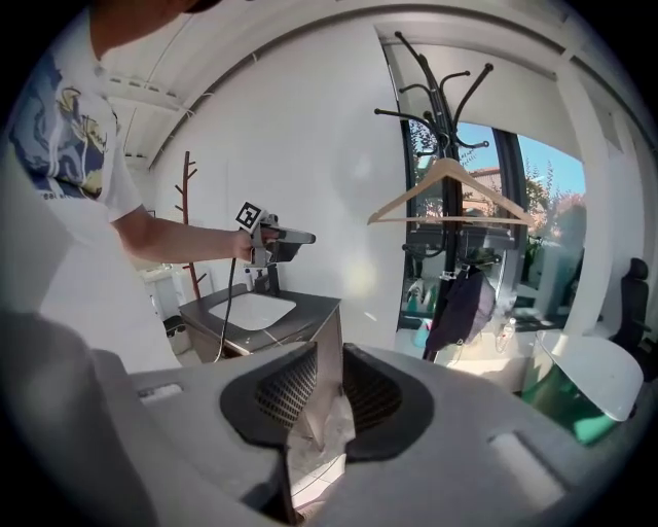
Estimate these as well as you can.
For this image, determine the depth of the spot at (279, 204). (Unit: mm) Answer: 805 mm from the camera.
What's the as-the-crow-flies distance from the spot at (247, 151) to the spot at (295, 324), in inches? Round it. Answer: That's roughly 42 in.
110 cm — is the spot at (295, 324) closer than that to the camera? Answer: Yes
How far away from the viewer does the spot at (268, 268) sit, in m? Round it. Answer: The spot at (268, 268) sits about 0.83 m away.
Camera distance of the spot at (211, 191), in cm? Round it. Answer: The spot at (211, 191) sits about 101 cm away.
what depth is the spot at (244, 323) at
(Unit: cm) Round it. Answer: Its depth is about 56 cm.
